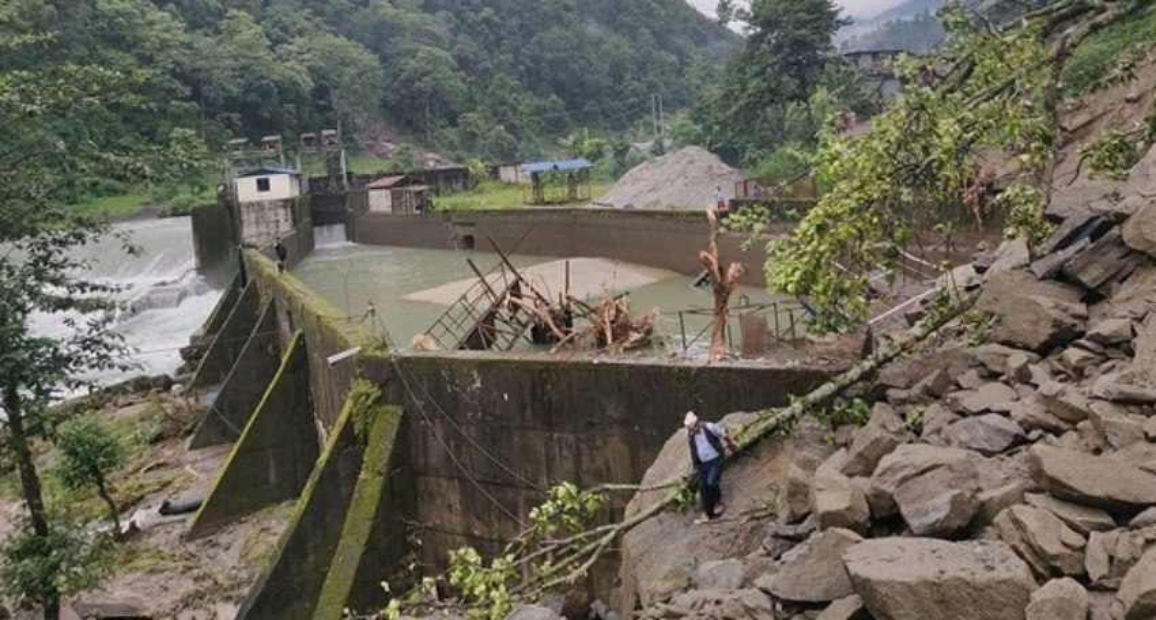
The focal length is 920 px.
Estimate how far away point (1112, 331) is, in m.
6.141
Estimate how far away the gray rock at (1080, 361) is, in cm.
614.8
